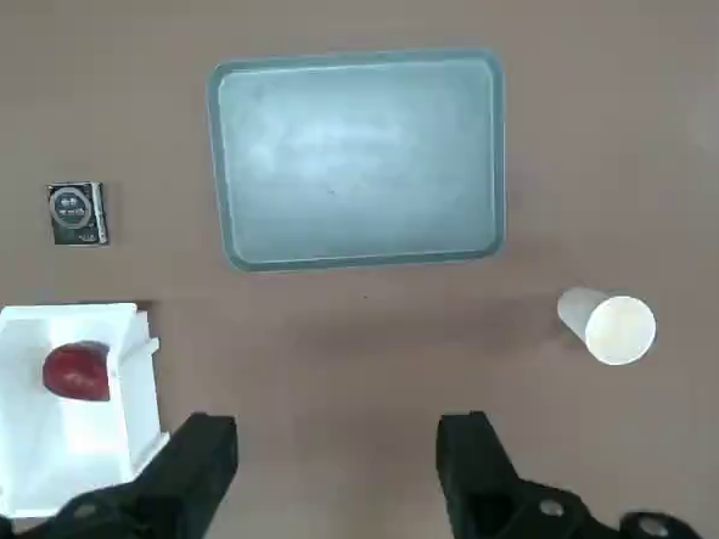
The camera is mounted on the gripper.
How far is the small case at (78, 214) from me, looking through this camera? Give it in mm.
Around 563 mm.

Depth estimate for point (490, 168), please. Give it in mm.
Around 575 mm.

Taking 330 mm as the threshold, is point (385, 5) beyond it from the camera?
Yes.

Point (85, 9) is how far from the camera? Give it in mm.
Around 546 mm.

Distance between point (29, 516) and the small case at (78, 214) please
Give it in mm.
Around 354 mm.

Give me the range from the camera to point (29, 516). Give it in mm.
Around 546 mm.

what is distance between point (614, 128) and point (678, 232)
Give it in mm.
Around 160 mm.

